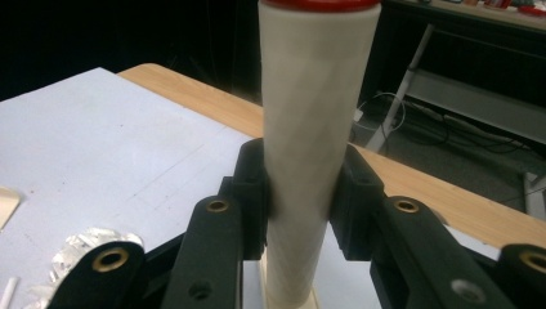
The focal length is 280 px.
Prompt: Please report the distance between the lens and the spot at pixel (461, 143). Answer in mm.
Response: 1634 mm, roughly.

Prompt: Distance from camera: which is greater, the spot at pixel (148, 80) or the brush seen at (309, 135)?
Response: The spot at pixel (148, 80) lies farther out.

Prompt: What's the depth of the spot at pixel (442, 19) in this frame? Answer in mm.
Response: The depth is 816 mm.

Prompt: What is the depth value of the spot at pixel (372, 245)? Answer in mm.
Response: It's 78 mm away.

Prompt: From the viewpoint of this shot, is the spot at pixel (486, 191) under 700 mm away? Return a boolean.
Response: false

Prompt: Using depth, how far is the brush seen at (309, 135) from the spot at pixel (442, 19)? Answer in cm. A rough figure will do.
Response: They're about 97 cm apart.

